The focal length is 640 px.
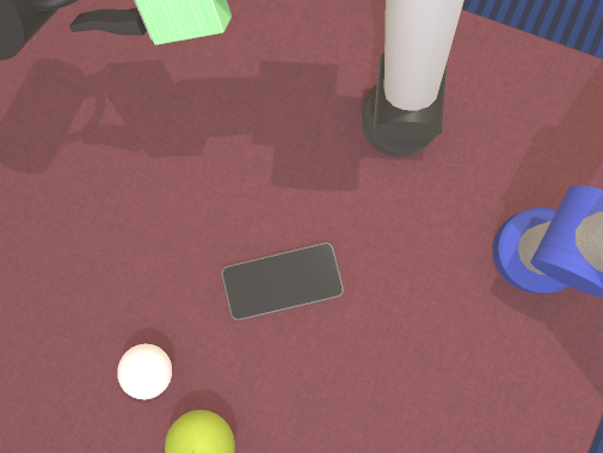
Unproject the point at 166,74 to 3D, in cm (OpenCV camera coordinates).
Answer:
(-18.3, -20.6, 85.8)

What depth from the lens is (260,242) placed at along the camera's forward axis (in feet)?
2.726

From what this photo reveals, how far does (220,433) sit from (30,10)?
1.643 ft

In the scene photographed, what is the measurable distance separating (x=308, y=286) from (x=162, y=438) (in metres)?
0.266

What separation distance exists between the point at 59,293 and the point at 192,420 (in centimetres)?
25.1

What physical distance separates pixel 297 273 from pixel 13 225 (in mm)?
390

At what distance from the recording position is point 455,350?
810 mm

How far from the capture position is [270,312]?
2.671 feet

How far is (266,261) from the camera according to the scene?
2.690 ft

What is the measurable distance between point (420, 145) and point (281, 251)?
0.219 m

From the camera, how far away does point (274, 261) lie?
82.0 centimetres

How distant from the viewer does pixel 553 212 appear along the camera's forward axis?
0.788 meters

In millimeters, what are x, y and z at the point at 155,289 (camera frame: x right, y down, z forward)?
(-190, 83, 829)

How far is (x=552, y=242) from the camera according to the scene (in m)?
0.640

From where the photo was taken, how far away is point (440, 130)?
72.1cm

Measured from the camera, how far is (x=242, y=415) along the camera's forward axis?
2.657 feet

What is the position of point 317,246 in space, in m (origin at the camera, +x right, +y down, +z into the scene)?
(0.019, 0.026, 0.820)
